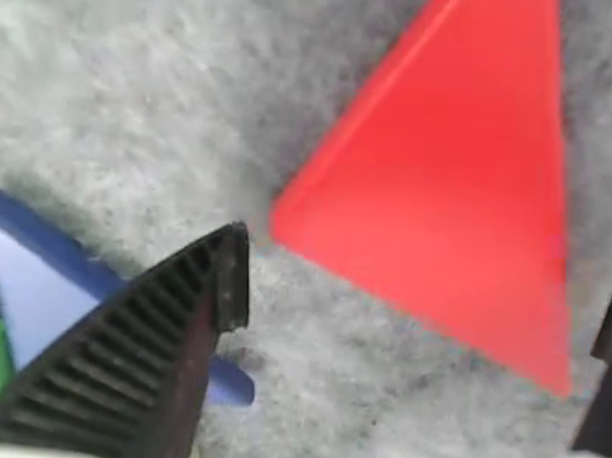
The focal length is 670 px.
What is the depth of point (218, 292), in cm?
11.1
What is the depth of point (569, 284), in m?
0.13
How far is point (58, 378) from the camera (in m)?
0.09
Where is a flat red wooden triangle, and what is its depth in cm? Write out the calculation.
Pixel: (459, 186)
Endpoints: (324, 140), (562, 133)
Size in the image = √((562 - 324)² + (140 - 133)²) = 238 px
Real size ≈ 3.8 cm
Depth = focal length × real size / size in the image = 670 × 3.8 / 238 = 10.7 cm
